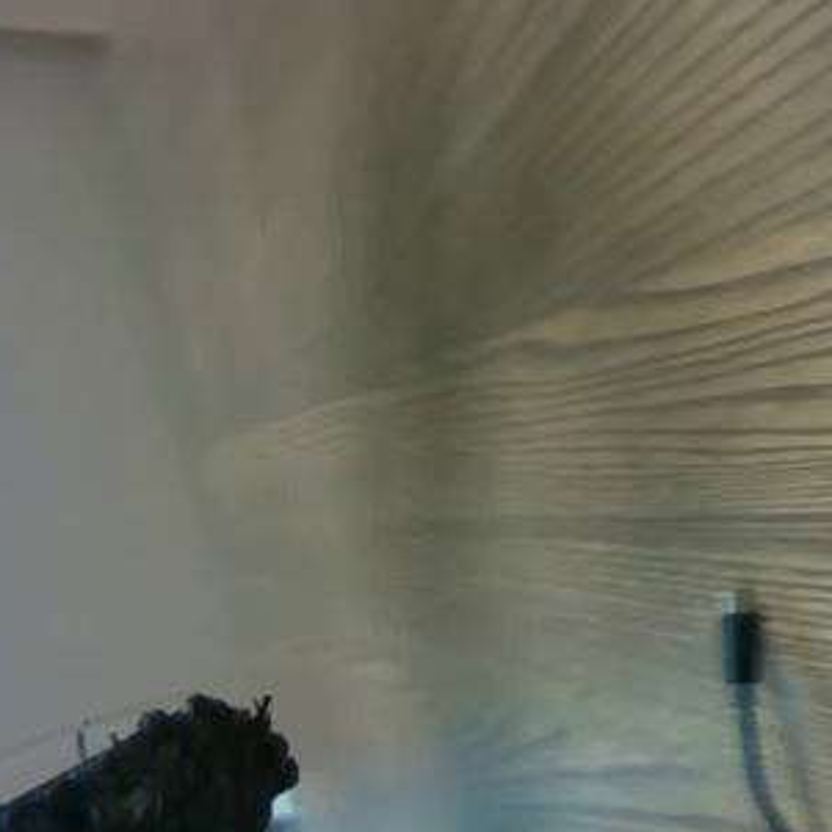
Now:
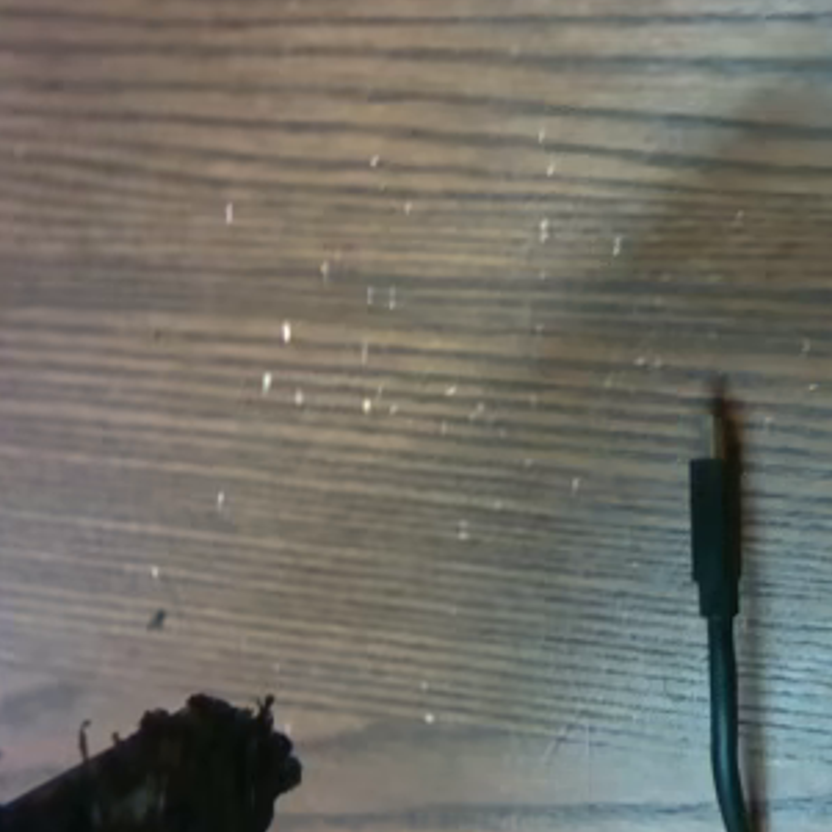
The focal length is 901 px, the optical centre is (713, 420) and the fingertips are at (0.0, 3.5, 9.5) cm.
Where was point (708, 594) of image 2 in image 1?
[737, 694]
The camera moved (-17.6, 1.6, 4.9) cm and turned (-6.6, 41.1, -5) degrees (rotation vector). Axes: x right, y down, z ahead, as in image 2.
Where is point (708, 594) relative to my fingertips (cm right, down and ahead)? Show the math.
Same point in image 1: (737, 694)
Lens distortion: small
Corrected for the turn = (737, 694) rotated by (6.6, -41.1, 5) degrees = (-49, 611)
Parallax in x = -49 − 708 = -757 px
Pixels from centre = -49 − 713 = -762 px
Depth = (focal length × move right − pixels from centre × move ahead) ÷ parallax = (901 × (-17.6) − (-762) × 4.9) ÷ (-757) = (-15857.6 − (-3733.8)) ÷ (-757) = -12123.8 ÷ (-757) = 16.0 cm
Right of the camera = (x − centre x) × depth ÷ focal length = (708 − 713) × 16.0 ÷ 901 = -0.1 cm
Down from the camera = (y − centre y) × depth ÷ focal length = (594 − 420) × 16.0 ÷ 901 = 3.1 cm
Offset = (right, down, depth) − fingertips = (-0.1, 3.1, 16.0) − (0.0, 3.5, 9.5) = (-0.1, -0.4, 6.5) cm
Is that point where the fingertips would close? no
